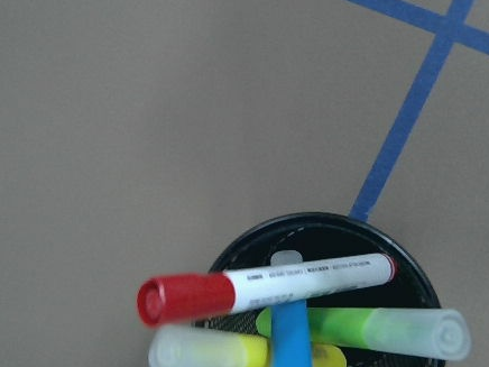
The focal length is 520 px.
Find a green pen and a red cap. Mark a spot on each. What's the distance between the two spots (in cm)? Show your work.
Green pen: pixel (432, 332), depth ≈ 14.7 cm
Red cap: pixel (182, 297), depth ≈ 14.2 cm
Offset across the image ≈ 7.1 cm
Depth offset = 14.7 - 14.2 = 0.5 cm
Straight-line distance = sqrt(offset across the image^2 + depth offset^2) = sqrt(7.1^2 + 0.5^2) = 7.1 cm
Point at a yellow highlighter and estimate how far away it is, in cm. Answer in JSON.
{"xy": [182, 351], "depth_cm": 15.4}
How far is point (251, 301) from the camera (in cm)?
16.1
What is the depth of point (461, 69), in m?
0.27
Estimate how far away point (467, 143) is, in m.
0.26
